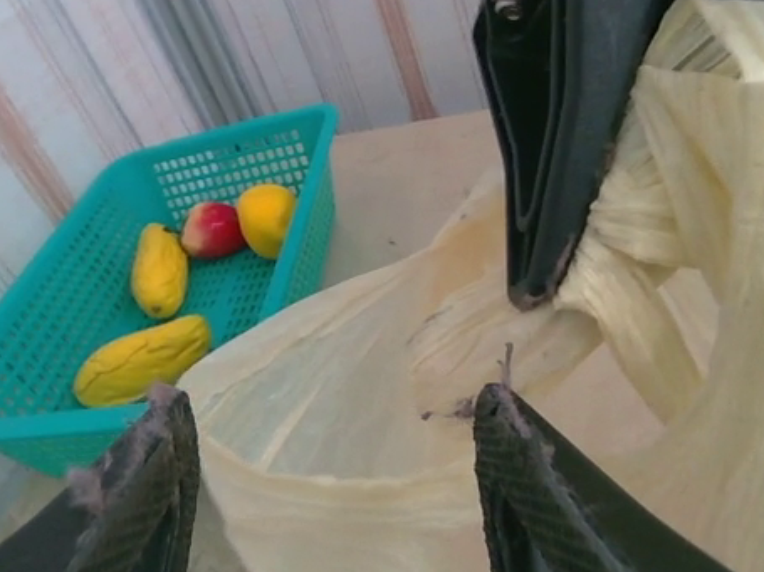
[request] If only the right half of the picture were kept, would the red apple be cropped out? Format: JSON
[reply] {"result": "yes"}
[request] Once the photo is flipped top to bottom, which side of the frame holds the red apple, left or right? Format: JSON
[reply] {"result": "left"}
